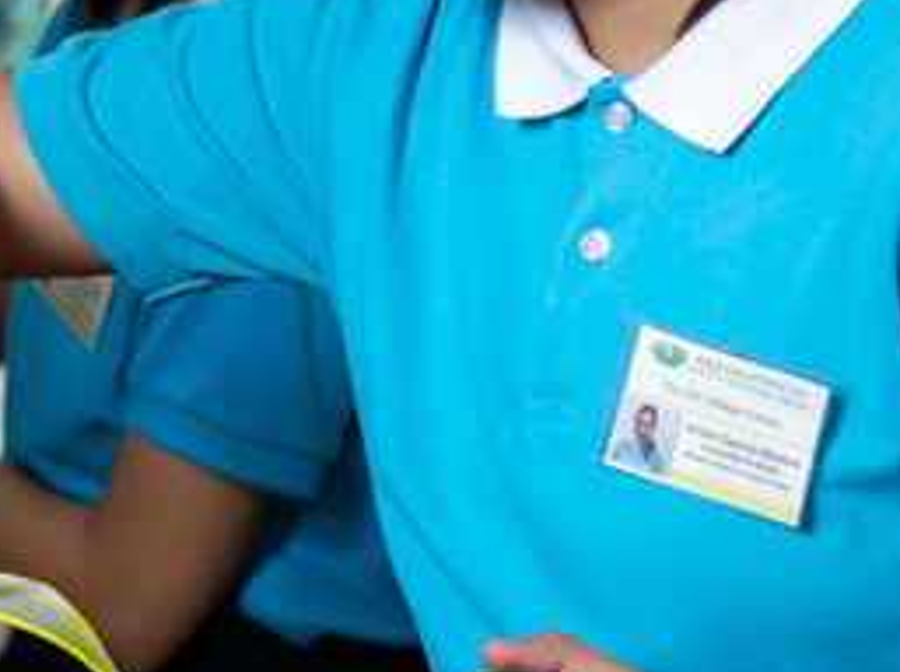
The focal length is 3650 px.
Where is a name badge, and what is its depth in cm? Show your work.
Pixel: (716, 425)
Edges: (621, 383), (817, 467)
Size in the image = sqrt((817 - 621)^2 + (467 - 383)^2) = 213 px
Real size ≈ 7.9 cm
Depth = focal length * real size / size in the image = 3650 * 7.9 / 213 = 135.4 cm
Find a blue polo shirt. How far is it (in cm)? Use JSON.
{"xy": [754, 243], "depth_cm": 136.0}
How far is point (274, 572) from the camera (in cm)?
168.9
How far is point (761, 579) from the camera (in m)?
1.346
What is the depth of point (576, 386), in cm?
138.8
